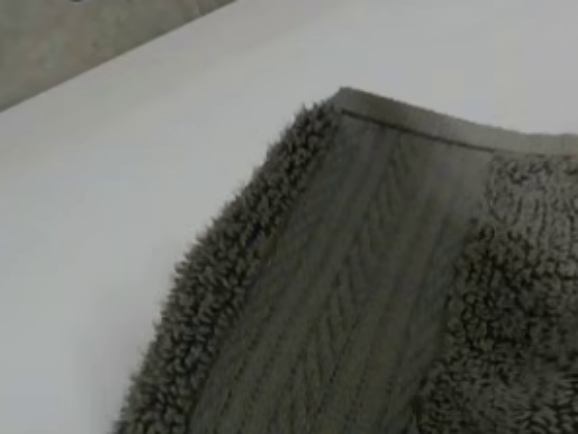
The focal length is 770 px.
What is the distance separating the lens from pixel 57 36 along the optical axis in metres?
0.63

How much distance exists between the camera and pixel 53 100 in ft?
2.02

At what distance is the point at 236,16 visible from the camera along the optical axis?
641 mm

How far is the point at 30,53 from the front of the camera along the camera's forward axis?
0.62 meters
